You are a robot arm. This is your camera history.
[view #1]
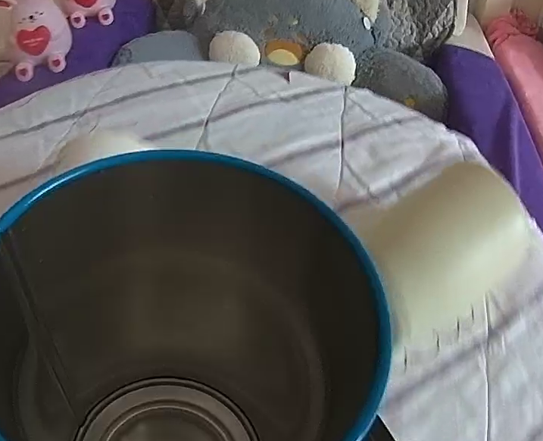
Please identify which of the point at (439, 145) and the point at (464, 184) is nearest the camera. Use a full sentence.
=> Looking at the point at (439, 145) and the point at (464, 184), the camera sits closer to the point at (464, 184).
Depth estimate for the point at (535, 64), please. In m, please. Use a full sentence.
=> The z-distance from the camera to the point at (535, 64) is 0.872 m.
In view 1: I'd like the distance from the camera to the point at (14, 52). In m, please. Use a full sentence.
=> The range from the camera to the point at (14, 52) is 0.644 m.
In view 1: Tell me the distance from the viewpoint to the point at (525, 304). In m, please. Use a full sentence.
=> The point at (525, 304) appears at a camera distance of 0.278 m.
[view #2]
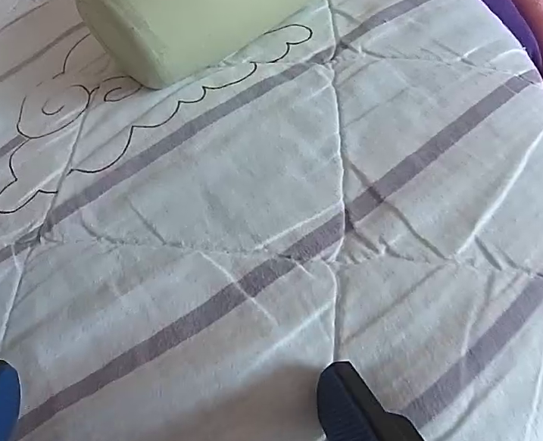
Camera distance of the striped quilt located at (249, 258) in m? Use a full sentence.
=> The distance between the lens and the striped quilt located at (249, 258) is 0.141 m.
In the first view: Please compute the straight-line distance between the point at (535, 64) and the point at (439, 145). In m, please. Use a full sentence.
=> From the point at (535, 64) to the point at (439, 145) it is 0.728 m.
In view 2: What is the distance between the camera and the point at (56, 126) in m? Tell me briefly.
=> The point at (56, 126) sits 0.189 m from the camera.
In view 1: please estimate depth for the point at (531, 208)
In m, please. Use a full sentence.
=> The z-distance from the camera to the point at (531, 208) is 0.560 m.
